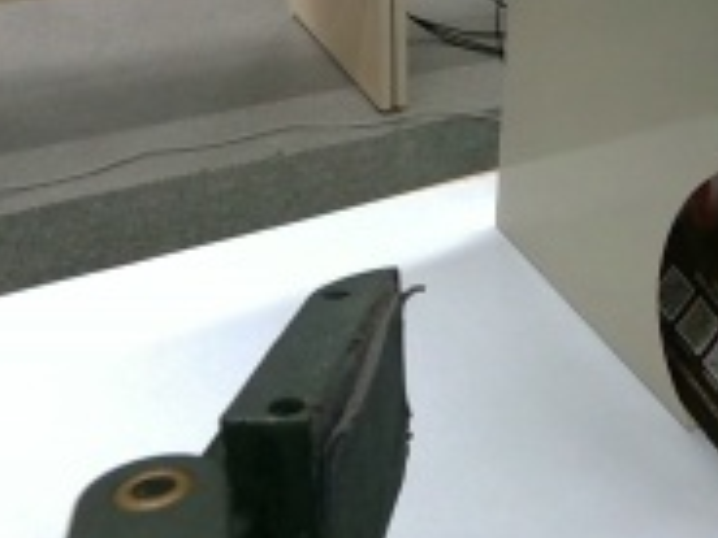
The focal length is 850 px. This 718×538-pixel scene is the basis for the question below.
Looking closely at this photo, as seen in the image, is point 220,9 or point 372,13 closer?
point 372,13

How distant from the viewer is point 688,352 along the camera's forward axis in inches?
11.38

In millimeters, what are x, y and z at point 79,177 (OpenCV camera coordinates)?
(-482, -163, 1647)

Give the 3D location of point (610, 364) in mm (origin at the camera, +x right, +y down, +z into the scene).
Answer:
(95, 37, 311)

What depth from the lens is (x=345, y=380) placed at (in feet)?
0.267

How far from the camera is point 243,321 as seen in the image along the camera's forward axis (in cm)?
34.2

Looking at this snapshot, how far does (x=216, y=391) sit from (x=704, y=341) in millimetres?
173

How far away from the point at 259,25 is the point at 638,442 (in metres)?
2.002

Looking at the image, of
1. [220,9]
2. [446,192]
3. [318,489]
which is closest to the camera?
[318,489]

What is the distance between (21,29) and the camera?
84.37 inches

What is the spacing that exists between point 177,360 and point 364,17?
59.83 inches

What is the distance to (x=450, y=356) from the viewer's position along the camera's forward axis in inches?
12.58

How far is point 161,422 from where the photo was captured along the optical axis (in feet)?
1.002

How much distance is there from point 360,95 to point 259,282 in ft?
5.131

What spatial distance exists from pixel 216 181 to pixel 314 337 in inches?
61.69

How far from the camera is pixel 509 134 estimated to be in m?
0.346

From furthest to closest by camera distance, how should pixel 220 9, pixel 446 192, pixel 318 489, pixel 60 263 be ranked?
pixel 220 9, pixel 60 263, pixel 446 192, pixel 318 489

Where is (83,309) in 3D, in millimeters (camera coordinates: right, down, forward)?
(-102, 16, 352)

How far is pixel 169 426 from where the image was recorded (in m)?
0.304

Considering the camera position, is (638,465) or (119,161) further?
(119,161)

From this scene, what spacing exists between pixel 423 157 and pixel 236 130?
381 mm

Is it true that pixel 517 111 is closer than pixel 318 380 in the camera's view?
No

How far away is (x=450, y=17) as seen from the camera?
2.088 metres
